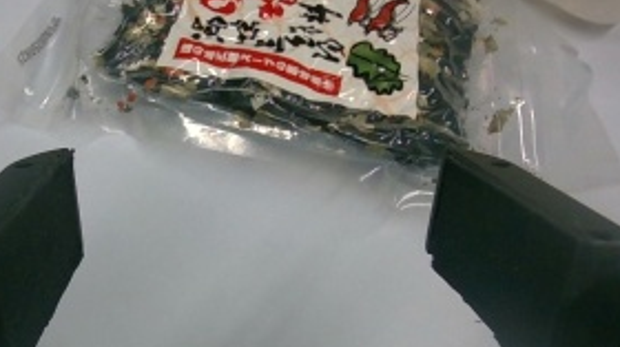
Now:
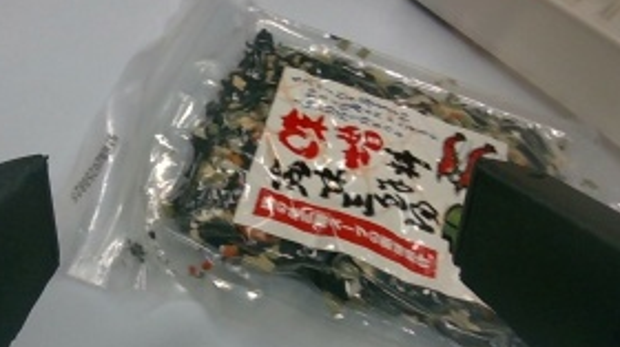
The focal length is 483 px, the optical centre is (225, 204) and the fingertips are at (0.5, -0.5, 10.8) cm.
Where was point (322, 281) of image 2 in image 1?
[231, 101]
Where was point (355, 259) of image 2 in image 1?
[263, 83]
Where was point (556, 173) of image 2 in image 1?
[469, 17]
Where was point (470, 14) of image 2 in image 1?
out of view
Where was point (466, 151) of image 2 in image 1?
[379, 4]
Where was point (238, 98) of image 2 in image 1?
out of view
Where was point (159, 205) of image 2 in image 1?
[91, 56]
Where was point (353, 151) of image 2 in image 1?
[268, 7]
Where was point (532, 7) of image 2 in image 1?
out of view
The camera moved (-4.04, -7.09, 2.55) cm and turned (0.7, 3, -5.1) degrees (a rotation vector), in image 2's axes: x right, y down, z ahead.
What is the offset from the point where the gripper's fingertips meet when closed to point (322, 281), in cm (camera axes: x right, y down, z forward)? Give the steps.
Match in image 1: (231, 101)
Lens distortion: small
With the camera's turn undone = (231, 101) rotated by (-0.7, -3, 5.1) degrees = (215, 107)
Parallax in y = 107 − 281 = -174 px
Pixels from centre = 107 − 204 = -97 px
Depth = (focal length × move down − pixels from centre × move ahead) ÷ parallax = (483 × (-7.09) − (-97) × 2.55) ÷ (-174) = (-3424.47 − (-247.35)) ÷ (-174) = -3177.12 ÷ (-174) = 18.3 cm
Right of the camera = (x − centre x) × depth ÷ focal length = (322 − 225) × 18.3 ÷ 483 = 3.7 cm
Down from the camera = (y − centre y) × depth ÷ focal length = (281 − 204) × 18.3 ÷ 483 = 2.9 cm
Offset = (right, down, depth) − fingertips = (3.7, 2.9, 18.3) − (0.5, -0.5, 10.8) = (3.2, 3.4, 7.5) cm
Between the fingers? no
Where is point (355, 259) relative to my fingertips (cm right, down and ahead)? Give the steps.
Match in image 1: (263, 83)
Lens distortion: small
With the camera's turn undone = (263, 83) rotated by (-0.7, -3, 5.1) degrees = (248, 92)
Parallax in y = 92 − 259 = -167 px
Pixels from centre = 92 − 204 = -112 px
Depth = (focal length × move down − pixels from centre × move ahead) ÷ parallax = (483 × (-7.09) − (-112) × 2.55) ÷ (-167) = (-3424.47 − (-285.6)) ÷ (-167) = -3138.87 ÷ (-167) = 18.8 cm
Right of the camera = (x − centre x) × depth ÷ focal length = (355 − 225) × 18.8 ÷ 483 = 5.1 cm
Down from the camera = (y − centre y) × depth ÷ focal length = (259 − 204) × 18.8 ÷ 483 = 2.1 cm
Offset = (right, down, depth) − fingertips = (5.1, 2.1, 18.8) − (0.5, -0.5, 10.8) = (4.6, 2.6, 8.0) cm
Between the fingers? no
